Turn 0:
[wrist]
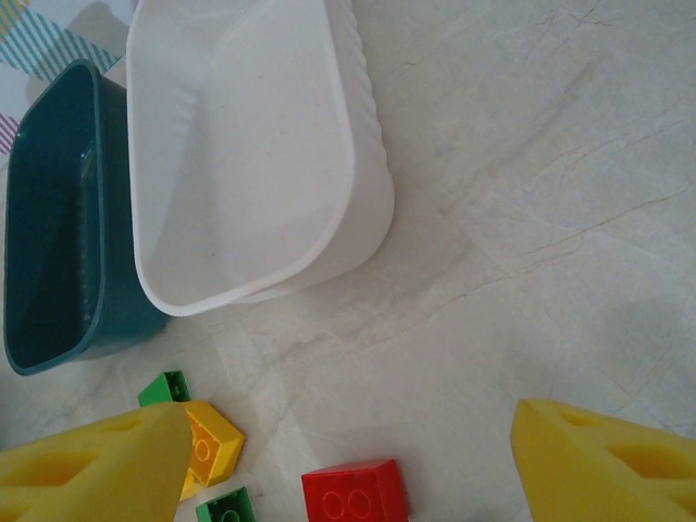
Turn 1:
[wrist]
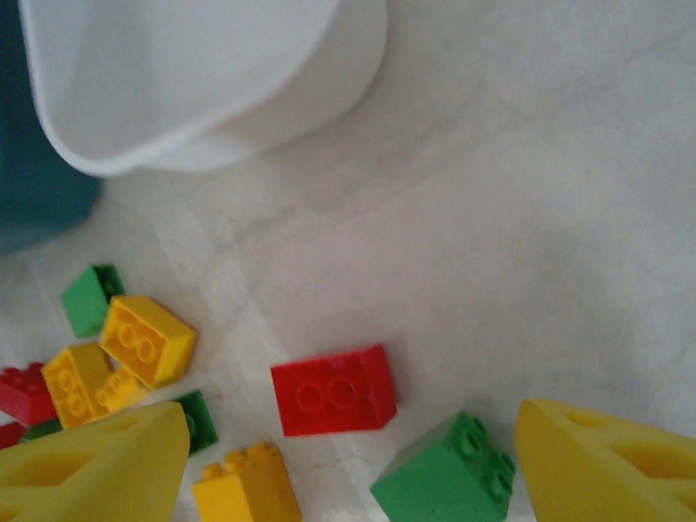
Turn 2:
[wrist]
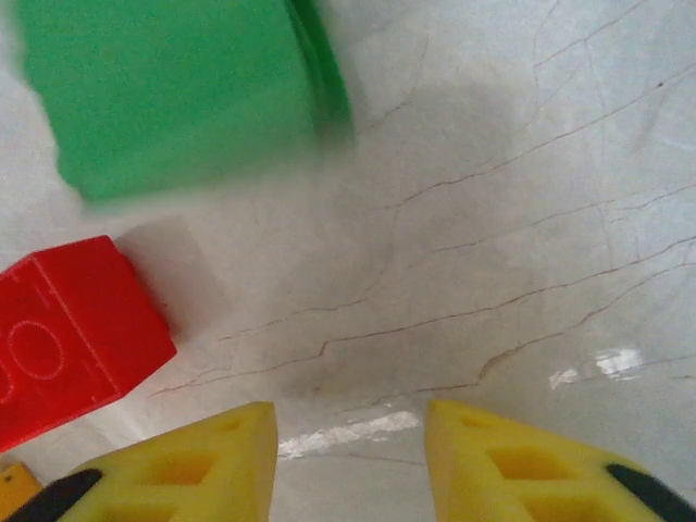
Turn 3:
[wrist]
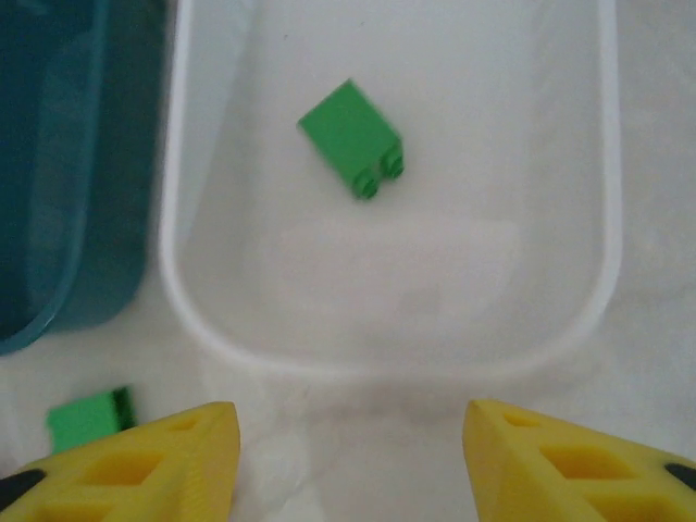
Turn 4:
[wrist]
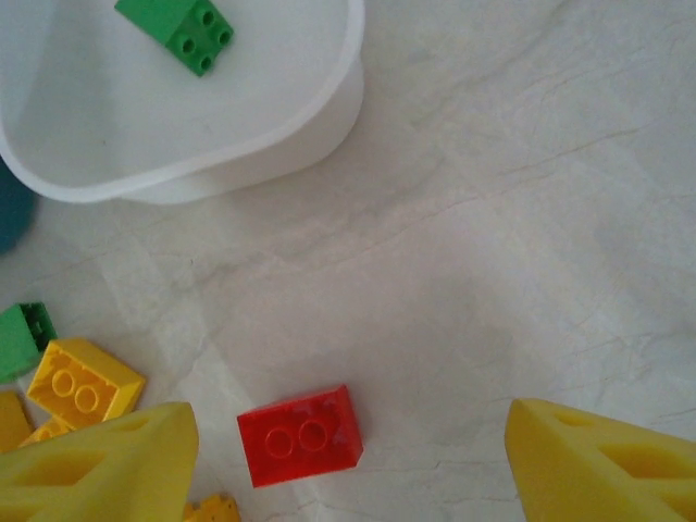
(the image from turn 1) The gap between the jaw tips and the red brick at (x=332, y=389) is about 87 mm.
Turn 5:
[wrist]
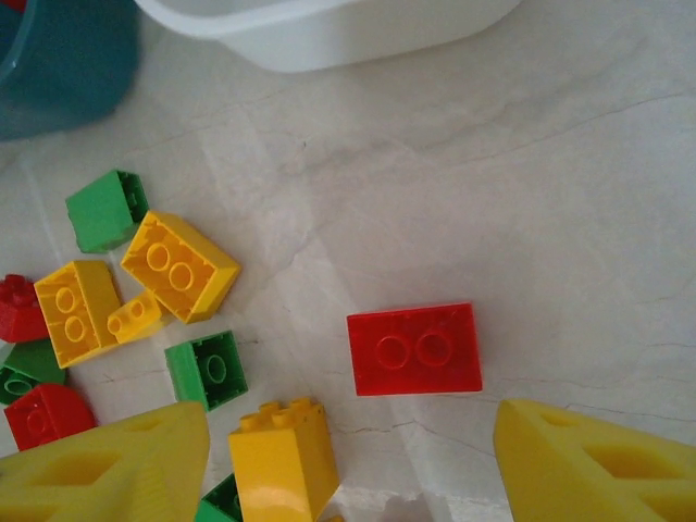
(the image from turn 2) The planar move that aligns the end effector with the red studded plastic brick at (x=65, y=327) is 55 mm to the left and 25 mm up.
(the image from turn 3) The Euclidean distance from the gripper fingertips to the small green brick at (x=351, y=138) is 131 mm.
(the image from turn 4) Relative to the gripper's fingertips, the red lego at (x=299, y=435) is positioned 20 mm to the left, 75 mm down and 63 mm forward.
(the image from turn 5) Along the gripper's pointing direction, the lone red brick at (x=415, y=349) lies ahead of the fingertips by 63 mm.
